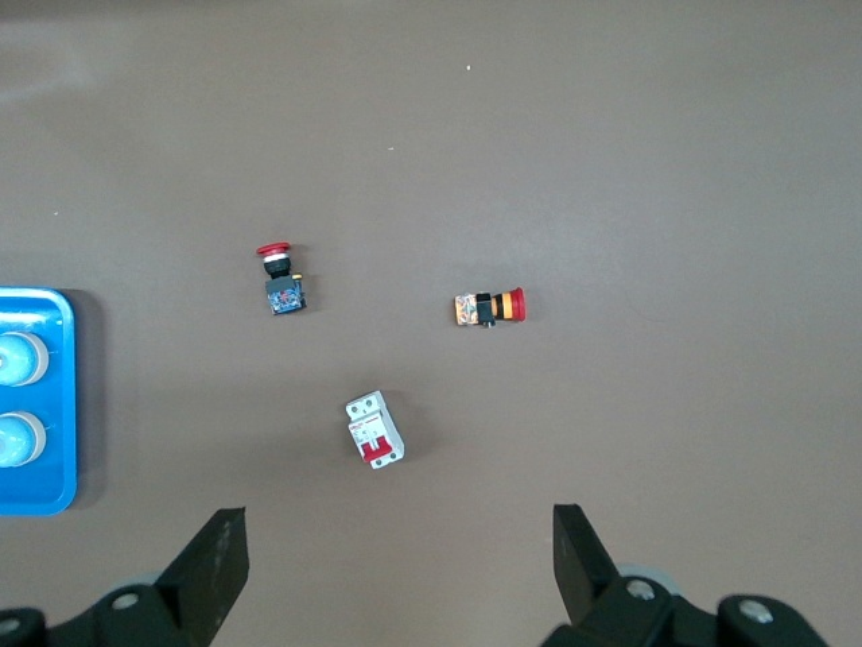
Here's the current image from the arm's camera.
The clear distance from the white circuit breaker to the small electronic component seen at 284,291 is 117 mm.
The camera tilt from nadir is 3 deg.
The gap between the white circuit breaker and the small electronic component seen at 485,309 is 115 mm.
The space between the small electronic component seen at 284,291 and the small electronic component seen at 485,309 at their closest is 172 mm.
